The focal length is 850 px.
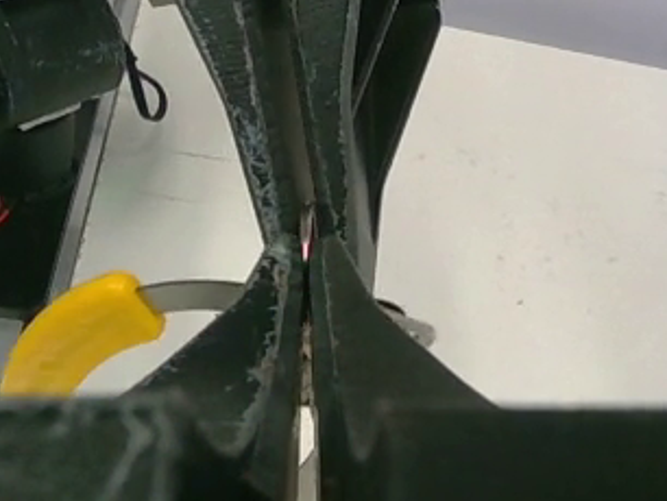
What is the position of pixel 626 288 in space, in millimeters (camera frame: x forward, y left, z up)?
(574, -195, -24)

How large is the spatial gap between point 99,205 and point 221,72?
1.252 feet

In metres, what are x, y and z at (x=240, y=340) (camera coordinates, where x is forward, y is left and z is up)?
(0.097, 0.011, -0.010)

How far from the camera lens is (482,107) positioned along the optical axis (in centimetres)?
66.4

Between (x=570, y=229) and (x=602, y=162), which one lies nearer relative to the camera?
(x=570, y=229)

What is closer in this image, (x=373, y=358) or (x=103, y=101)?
(x=373, y=358)

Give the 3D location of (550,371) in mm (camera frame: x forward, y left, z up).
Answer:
(515, -128, -70)

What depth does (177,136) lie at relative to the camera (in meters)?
0.56

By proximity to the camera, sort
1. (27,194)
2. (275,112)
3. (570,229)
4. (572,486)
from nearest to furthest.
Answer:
(572,486)
(275,112)
(27,194)
(570,229)

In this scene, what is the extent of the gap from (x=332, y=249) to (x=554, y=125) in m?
0.57

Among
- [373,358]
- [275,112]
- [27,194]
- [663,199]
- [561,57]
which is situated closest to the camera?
[373,358]

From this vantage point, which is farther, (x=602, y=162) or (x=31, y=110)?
(x=602, y=162)

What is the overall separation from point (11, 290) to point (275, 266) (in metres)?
0.37

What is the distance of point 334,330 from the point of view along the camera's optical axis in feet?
0.33

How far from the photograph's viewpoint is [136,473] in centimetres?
3.3

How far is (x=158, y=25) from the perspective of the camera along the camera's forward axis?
633mm

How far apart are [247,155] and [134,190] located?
0.39 meters

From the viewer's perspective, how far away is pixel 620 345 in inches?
21.35

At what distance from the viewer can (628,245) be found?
60.2 centimetres

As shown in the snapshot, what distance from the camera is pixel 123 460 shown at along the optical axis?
0.03 metres

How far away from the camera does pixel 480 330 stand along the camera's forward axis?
0.52m

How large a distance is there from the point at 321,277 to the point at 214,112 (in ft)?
1.58

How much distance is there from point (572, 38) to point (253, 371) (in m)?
0.79
